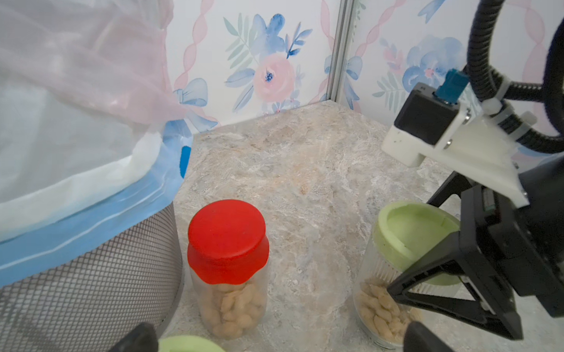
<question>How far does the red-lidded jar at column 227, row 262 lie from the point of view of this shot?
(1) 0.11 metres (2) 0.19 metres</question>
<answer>2</answer>
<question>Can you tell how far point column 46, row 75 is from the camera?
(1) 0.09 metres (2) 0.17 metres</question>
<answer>1</answer>
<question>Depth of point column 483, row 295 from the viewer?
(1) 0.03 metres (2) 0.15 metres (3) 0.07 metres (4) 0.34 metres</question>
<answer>2</answer>
